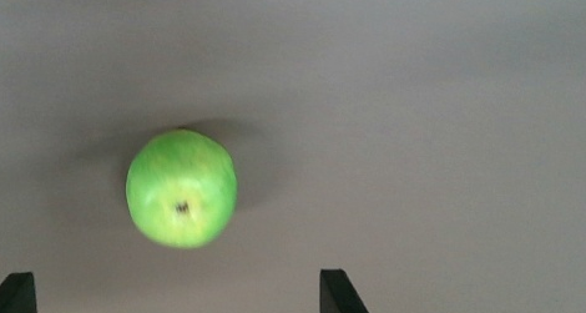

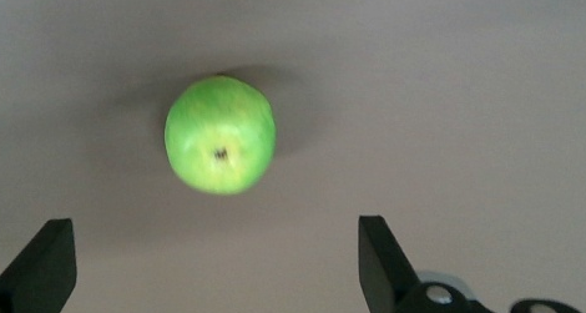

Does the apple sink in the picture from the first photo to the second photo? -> No
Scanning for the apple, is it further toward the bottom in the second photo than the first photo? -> No
